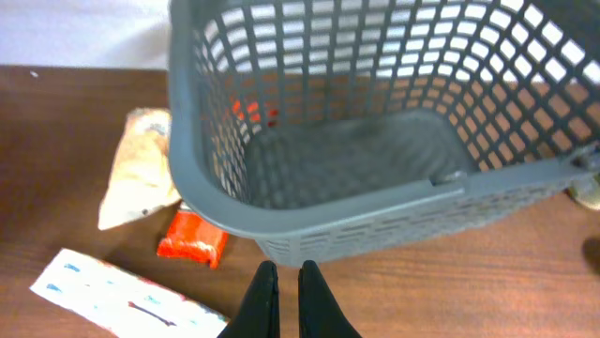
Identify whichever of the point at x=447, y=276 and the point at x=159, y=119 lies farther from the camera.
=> the point at x=159, y=119
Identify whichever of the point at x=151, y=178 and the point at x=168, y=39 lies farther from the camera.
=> the point at x=168, y=39
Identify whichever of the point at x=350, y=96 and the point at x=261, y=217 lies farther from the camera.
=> the point at x=350, y=96
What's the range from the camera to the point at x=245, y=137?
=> 0.485 metres
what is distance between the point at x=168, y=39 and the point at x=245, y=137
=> 0.273 metres
